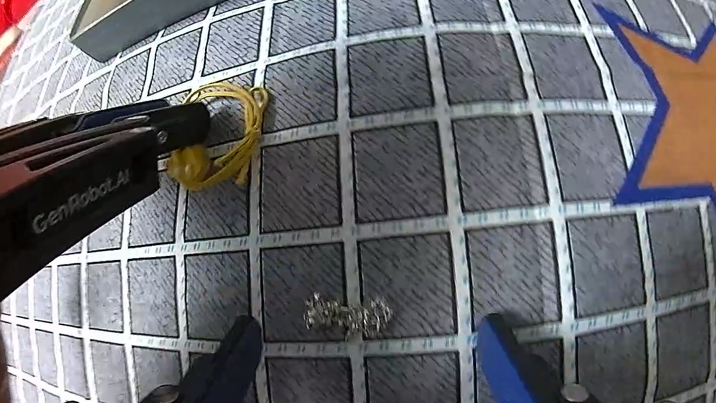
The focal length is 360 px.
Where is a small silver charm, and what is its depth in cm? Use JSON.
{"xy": [369, 319], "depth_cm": 12.9}
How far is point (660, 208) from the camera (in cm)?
11.3
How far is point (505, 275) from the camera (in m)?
0.122
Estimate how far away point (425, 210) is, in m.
0.131
